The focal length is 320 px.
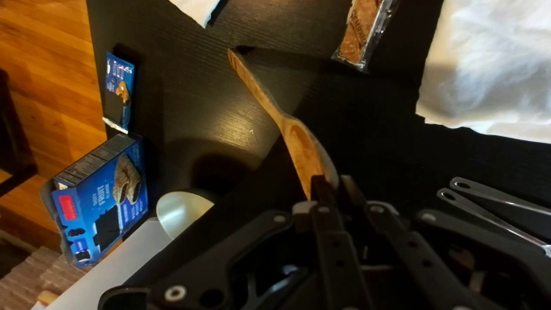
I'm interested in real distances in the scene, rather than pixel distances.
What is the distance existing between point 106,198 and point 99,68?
211 millimetres

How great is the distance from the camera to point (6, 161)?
209.4 centimetres

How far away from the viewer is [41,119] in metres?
1.839

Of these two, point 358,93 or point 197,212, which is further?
point 197,212

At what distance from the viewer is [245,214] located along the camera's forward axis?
0.351 meters

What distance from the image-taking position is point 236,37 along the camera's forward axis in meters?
0.400

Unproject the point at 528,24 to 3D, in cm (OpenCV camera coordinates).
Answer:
(22.7, -12.1, 28.6)

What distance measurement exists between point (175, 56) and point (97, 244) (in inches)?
13.92

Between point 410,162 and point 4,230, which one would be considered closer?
point 410,162

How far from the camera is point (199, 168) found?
55.3 centimetres

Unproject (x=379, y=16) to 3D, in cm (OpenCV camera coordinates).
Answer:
(10.4, -14.3, 32.0)

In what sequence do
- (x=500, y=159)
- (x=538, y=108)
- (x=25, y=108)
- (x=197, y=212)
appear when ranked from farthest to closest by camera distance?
(x=25, y=108)
(x=197, y=212)
(x=500, y=159)
(x=538, y=108)

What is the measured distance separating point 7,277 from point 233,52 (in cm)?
340.1

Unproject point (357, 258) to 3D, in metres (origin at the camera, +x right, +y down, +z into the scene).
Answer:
(0.023, 0.030, 0.092)

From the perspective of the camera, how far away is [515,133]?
13.01 inches

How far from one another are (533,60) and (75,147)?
2.140 m

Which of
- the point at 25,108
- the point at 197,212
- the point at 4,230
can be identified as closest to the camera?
the point at 197,212

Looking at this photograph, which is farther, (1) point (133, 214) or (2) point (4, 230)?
(2) point (4, 230)

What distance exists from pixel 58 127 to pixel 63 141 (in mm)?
105

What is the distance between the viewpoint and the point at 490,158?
0.371m

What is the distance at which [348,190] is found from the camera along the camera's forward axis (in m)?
0.148

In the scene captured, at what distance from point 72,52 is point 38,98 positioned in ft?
1.614

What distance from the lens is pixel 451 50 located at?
306 mm
